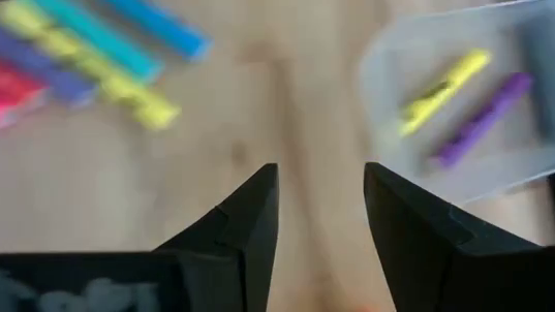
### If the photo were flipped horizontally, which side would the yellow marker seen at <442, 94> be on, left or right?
Left.

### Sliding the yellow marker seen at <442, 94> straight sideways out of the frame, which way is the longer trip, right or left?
Left.

